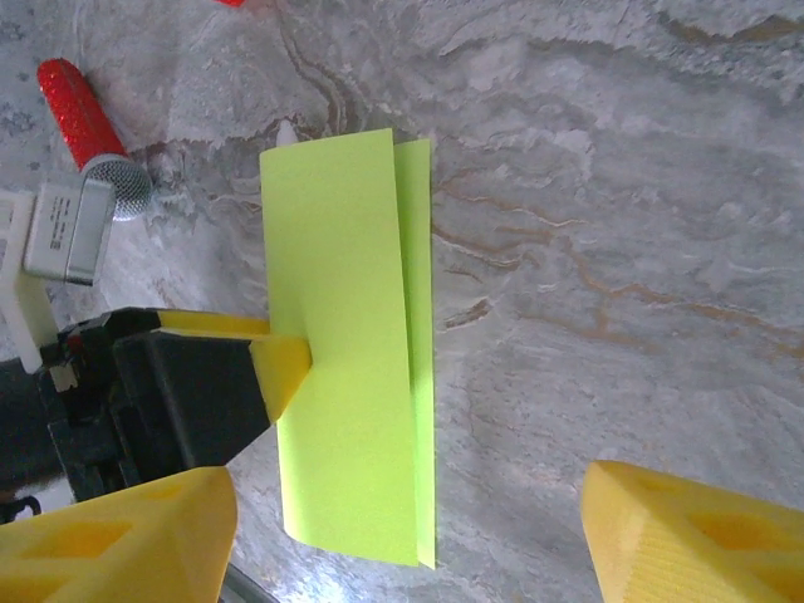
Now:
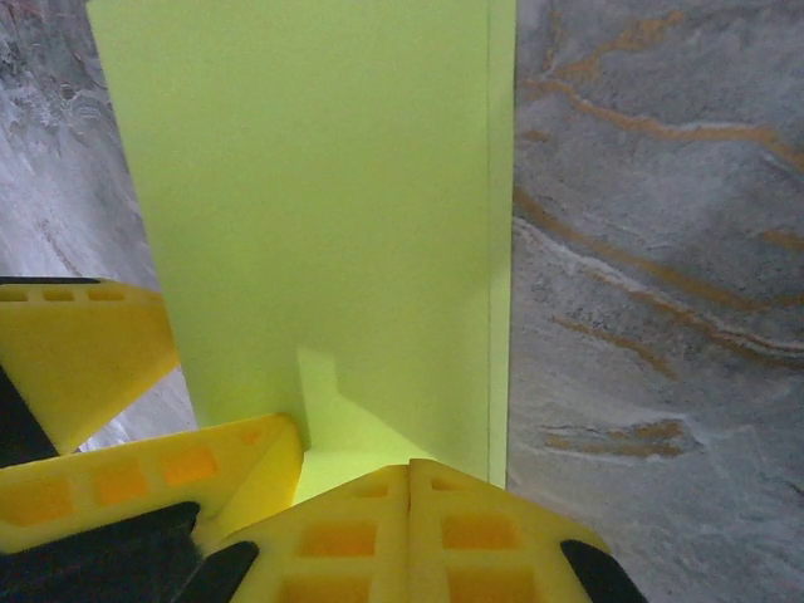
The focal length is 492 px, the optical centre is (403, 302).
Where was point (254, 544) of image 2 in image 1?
on the gripper
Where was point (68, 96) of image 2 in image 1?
[212, 198]
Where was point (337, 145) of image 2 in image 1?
[367, 210]
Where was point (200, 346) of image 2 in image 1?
[290, 311]
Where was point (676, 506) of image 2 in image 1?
[489, 336]
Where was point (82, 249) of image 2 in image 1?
[191, 293]
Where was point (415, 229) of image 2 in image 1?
[396, 241]
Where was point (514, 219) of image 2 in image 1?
[431, 234]
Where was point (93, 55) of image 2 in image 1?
[239, 178]
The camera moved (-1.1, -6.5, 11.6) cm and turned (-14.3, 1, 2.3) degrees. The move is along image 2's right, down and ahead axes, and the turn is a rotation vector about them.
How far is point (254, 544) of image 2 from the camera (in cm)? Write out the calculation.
In image 1: it moves with the camera, so can't triangulate
Depth ≈ 6.4 cm
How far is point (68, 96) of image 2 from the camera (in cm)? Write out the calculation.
In image 1: (212, 198)
Lens distortion: small
Without the rotation = (212, 198) rotated by (14.3, -1, -2.3) degrees = (177, 67)
Parallax in x = 177 - 68 = 109 px
Pixels from centre = 177 - 403 = -226 px
Depth = (focal length · move right - pixels from centre · move ahead) / parallax = (492 · (-1.1) - (-226) · 11.6) / 109 = (-541.2 - (-2621.6)) / 109 = 2080.4 / 109 = 19.1 cm
